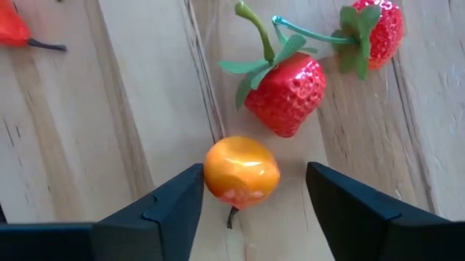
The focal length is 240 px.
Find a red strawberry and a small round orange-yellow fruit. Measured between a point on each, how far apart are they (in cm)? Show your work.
Red strawberry: pixel (286, 98), depth ≈ 8.1 cm
Small round orange-yellow fruit: pixel (241, 170), depth ≈ 8.5 cm
Offset in the image plane ≈ 3.0 cm
Depth offset = 8.5 - 8.1 = 0.4 cm
Straight-line distance = √(offset in the image plane² + depth offset²) = √(3.0² + 0.4²) = 3.0 cm
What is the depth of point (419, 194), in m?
0.106
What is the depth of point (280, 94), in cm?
8.1
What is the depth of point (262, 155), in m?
0.090
